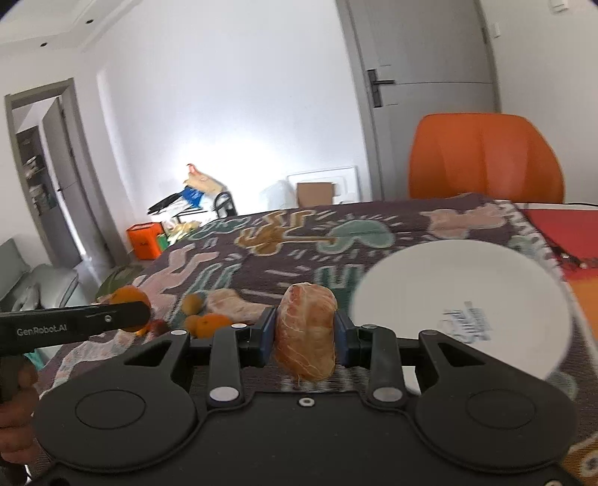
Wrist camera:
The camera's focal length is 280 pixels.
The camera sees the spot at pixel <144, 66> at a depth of 1.631 m.
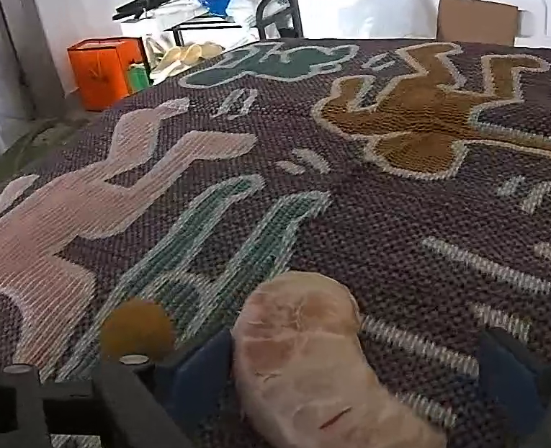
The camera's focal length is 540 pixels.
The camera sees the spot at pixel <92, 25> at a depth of 2.453 m.
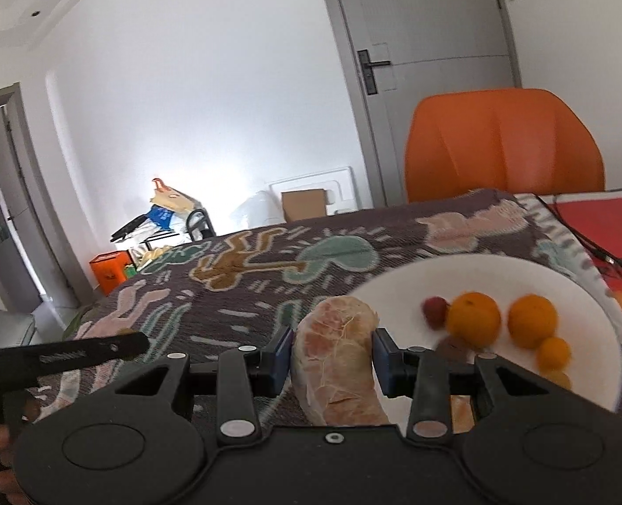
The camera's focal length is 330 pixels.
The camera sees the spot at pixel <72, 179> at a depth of 2.133 m.
